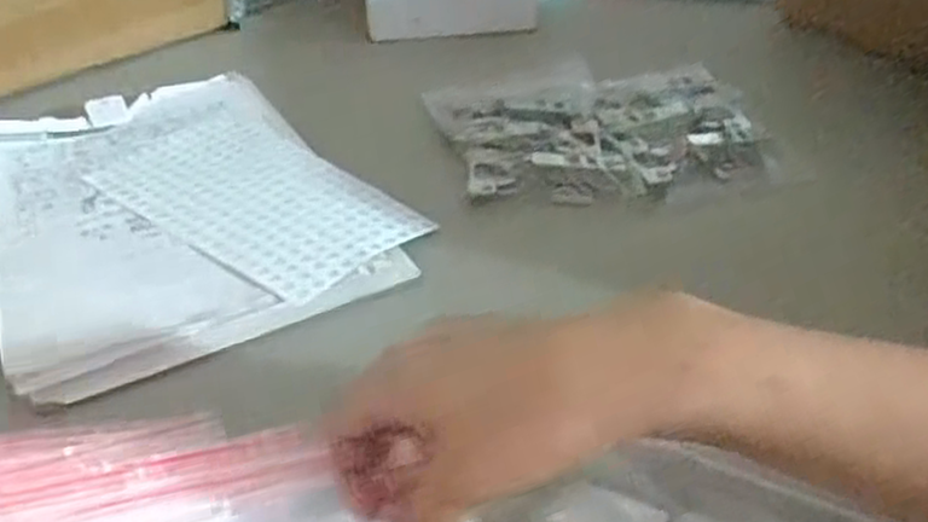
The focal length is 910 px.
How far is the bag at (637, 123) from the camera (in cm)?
69.9
